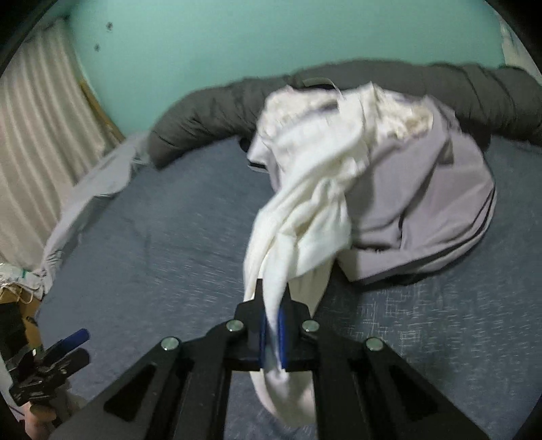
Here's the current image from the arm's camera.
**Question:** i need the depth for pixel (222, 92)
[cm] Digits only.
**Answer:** 67

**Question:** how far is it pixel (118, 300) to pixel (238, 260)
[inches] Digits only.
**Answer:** 12

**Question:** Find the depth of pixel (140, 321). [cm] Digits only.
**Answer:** 30

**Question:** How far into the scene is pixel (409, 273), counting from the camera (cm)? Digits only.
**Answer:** 21

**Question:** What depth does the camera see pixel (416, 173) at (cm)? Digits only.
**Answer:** 23

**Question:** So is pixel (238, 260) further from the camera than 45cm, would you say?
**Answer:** No

